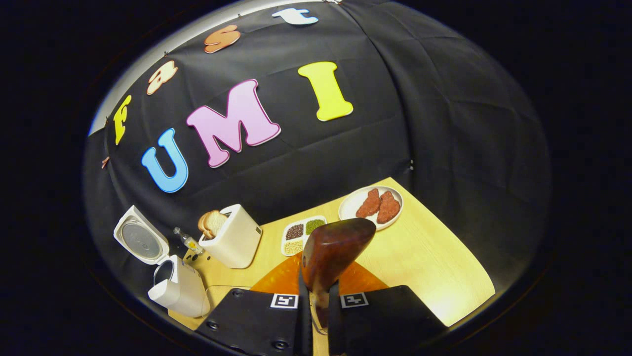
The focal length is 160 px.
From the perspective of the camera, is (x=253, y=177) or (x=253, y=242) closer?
(x=253, y=242)

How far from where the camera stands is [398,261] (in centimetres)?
26.0

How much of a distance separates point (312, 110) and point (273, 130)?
0.17m

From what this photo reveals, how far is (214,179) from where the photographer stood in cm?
58.9

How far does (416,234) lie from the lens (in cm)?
29.9

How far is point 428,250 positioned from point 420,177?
24.05 inches

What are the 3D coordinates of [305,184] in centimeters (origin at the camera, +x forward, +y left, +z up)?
(67.5, 4.8, -1.3)

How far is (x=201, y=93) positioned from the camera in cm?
42.6

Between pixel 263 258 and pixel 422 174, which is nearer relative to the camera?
pixel 263 258

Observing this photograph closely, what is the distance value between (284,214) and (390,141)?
63.2 cm

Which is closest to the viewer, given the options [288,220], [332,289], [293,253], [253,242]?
[332,289]

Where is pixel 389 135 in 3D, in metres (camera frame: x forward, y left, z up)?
(0.653, -0.336, 0.244)

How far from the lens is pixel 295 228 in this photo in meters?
0.50

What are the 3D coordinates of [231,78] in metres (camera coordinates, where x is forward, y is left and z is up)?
(0.439, 0.349, 0.479)

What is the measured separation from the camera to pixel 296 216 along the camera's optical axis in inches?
22.67

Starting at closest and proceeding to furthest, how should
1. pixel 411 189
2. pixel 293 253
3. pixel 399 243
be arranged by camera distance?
pixel 399 243 < pixel 293 253 < pixel 411 189

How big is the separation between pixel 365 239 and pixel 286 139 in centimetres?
58.3

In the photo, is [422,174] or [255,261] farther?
[422,174]

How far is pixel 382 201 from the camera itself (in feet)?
1.42

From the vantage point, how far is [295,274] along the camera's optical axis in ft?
0.30

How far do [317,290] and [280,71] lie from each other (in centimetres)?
71.3

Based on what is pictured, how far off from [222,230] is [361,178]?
61.1 cm

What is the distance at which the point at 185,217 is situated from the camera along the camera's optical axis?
613mm
